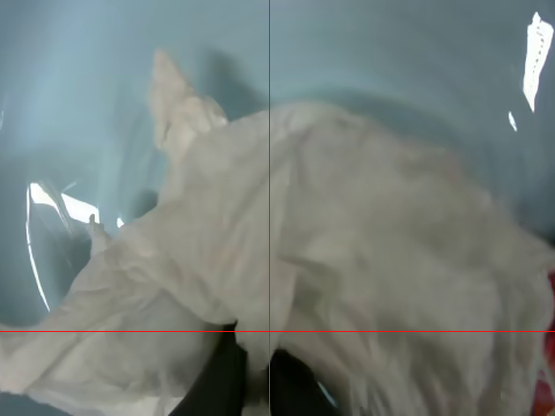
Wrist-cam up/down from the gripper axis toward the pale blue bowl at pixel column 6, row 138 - Up
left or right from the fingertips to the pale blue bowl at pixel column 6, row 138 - Left
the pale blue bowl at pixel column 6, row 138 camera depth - 9.8 centimetres
